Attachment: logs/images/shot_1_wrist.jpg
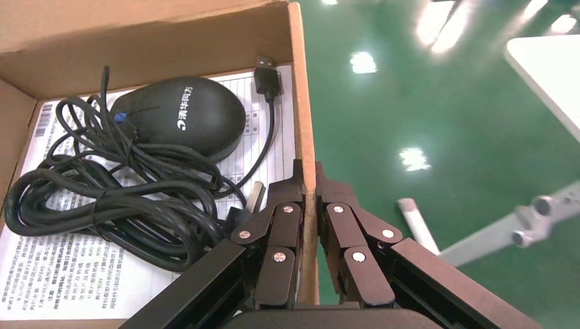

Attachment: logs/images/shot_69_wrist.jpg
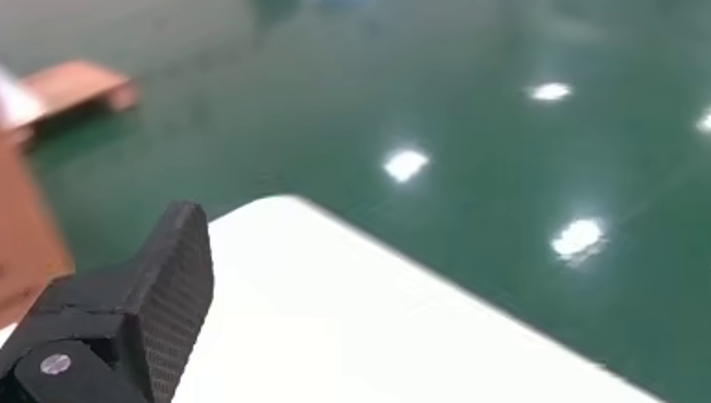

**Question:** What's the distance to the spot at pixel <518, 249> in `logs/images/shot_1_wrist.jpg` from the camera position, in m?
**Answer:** 1.08 meters.

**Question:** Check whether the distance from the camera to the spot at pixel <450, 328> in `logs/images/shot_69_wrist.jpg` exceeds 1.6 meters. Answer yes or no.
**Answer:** No.

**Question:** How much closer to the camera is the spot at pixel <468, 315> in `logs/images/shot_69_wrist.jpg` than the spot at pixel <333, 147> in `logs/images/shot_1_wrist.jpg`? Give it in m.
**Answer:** 0.39 meters.

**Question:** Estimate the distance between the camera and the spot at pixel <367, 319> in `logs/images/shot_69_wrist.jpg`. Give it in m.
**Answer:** 0.80 meters.

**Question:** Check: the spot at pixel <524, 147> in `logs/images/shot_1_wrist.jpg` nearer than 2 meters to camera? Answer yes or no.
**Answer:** Yes.

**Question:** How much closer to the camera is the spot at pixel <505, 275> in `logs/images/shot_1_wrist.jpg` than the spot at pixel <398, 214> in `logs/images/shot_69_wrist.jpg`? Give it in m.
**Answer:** 1.43 meters.

